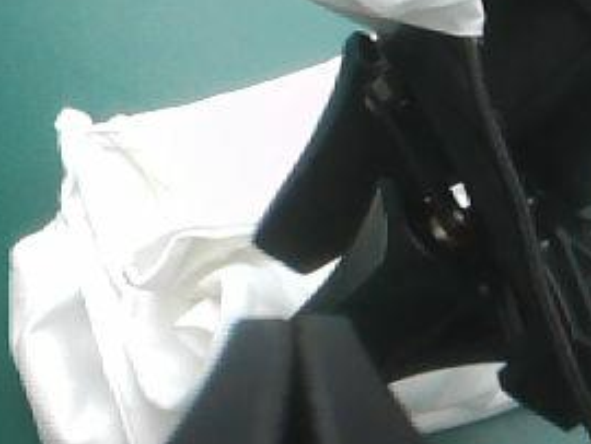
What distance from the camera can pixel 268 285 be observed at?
419 mm

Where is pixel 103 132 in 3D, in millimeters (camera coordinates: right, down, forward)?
(-81, -38, 458)

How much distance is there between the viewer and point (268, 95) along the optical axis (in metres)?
0.459

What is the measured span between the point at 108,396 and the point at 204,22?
173mm

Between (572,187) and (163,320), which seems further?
(163,320)

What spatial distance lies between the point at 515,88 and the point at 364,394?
6.76 inches

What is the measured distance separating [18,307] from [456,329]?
21.6cm

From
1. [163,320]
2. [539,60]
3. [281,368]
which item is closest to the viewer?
[281,368]

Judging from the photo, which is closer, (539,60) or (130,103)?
(539,60)

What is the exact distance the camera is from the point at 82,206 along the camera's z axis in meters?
0.439

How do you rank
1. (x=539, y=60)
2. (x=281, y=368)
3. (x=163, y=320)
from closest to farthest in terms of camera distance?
(x=281, y=368), (x=539, y=60), (x=163, y=320)

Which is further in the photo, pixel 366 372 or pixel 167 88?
pixel 167 88

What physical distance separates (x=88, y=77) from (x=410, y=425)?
1.341 ft

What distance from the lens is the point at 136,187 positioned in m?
0.445

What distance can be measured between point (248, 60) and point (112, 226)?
0.100m

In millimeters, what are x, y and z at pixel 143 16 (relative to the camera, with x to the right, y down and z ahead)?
(-70, -94, 488)

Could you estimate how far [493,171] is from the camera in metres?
0.236

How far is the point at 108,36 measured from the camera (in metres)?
0.486

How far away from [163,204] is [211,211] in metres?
0.020

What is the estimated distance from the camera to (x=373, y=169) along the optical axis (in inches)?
10.81

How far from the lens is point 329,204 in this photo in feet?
0.951

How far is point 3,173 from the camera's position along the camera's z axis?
0.470m

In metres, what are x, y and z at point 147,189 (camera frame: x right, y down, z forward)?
(-0.061, -0.014, 0.446)
